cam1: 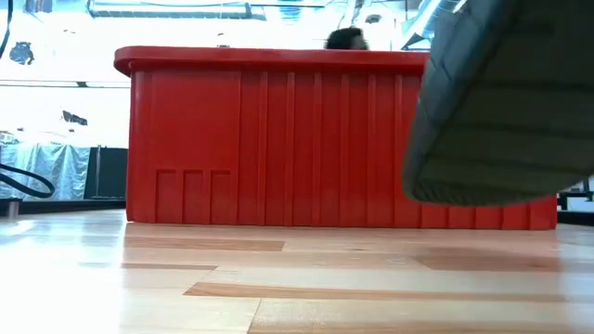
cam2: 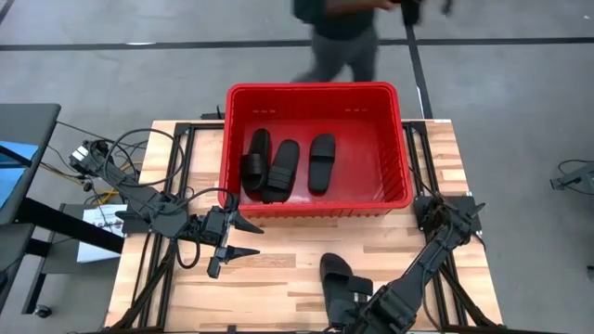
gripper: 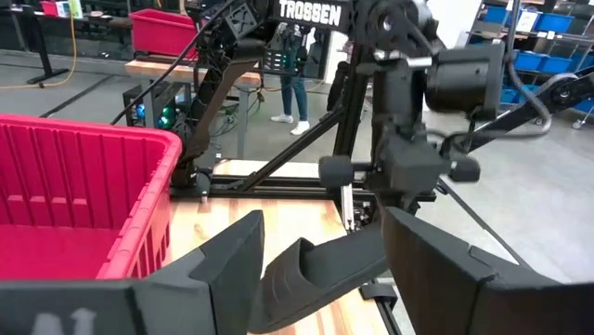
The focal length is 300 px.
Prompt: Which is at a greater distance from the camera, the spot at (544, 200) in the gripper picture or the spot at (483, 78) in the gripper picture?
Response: The spot at (544, 200) in the gripper picture.

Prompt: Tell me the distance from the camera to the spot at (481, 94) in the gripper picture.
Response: Around 0.29 m.

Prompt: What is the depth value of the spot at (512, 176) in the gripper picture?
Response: Around 3.23 m.

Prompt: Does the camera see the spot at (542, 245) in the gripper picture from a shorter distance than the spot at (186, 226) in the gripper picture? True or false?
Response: False.

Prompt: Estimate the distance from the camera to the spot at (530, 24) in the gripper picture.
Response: Around 4.59 m.

